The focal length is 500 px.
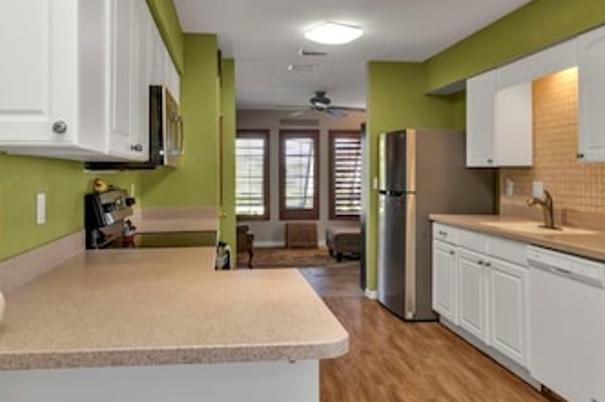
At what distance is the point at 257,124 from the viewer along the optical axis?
8.72 m

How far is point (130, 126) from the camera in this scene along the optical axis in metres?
1.85

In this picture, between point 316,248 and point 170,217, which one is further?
point 316,248

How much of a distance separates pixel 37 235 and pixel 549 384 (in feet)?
9.04

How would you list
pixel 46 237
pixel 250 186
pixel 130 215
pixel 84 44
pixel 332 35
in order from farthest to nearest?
1. pixel 250 186
2. pixel 332 35
3. pixel 130 215
4. pixel 46 237
5. pixel 84 44

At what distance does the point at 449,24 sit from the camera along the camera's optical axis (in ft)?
12.6

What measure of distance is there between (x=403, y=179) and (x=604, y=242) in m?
1.90

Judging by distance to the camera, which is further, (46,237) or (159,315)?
(46,237)

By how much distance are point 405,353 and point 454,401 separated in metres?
0.74

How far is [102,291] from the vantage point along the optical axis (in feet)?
5.28

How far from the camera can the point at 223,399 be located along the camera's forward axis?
1311mm

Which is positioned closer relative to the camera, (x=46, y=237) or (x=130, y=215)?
(x=46, y=237)

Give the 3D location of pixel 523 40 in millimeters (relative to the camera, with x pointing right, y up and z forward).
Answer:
(1505, 1109, 3436)

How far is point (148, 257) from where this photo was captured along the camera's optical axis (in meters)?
2.28

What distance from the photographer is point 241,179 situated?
28.8ft

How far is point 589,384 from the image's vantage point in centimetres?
263

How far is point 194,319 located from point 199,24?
2.96 meters

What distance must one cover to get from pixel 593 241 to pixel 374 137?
2.63 meters

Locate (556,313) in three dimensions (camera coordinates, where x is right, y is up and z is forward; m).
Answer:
(1.37, -0.60, 2.86)

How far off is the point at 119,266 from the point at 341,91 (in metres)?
5.33

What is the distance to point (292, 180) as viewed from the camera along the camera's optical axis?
8938mm

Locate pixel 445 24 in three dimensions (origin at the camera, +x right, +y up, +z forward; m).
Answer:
(1.10, 1.38, 3.84)

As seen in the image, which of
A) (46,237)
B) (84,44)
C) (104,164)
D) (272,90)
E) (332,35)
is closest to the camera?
(84,44)
